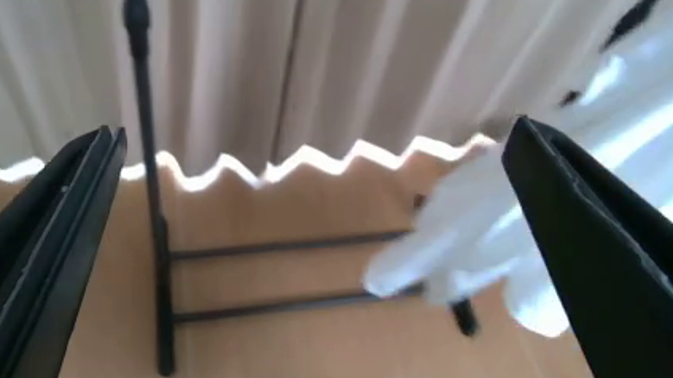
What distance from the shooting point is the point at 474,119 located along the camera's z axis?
1.60 m

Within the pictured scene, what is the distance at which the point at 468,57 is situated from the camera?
1.37 m

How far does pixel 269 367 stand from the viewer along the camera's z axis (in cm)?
123.5

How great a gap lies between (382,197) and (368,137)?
19.1 centimetres

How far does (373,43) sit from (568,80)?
634 mm

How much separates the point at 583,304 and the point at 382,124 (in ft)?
4.61

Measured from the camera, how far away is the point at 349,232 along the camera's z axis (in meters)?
1.50

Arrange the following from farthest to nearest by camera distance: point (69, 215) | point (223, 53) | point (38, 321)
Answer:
1. point (223, 53)
2. point (69, 215)
3. point (38, 321)

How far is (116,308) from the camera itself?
123.4 centimetres

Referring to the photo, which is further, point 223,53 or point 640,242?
point 223,53

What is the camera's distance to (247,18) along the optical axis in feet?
3.66

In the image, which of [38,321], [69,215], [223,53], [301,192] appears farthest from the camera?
[301,192]

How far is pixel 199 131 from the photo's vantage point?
1319mm

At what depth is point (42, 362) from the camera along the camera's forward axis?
0.13 metres

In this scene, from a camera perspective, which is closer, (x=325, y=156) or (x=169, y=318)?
(x=169, y=318)

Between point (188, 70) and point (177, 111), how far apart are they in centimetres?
14.8

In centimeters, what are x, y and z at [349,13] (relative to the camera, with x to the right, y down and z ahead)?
(2.8, -40.8, 119.2)

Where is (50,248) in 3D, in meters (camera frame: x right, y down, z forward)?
(-0.084, 0.018, 0.145)

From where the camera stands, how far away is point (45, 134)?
4.091ft

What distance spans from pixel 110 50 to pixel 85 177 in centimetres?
104.2

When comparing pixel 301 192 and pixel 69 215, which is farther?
pixel 301 192

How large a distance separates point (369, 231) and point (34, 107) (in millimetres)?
950

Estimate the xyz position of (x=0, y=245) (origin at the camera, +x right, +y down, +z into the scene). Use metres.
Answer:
(-0.096, 0.017, 0.139)
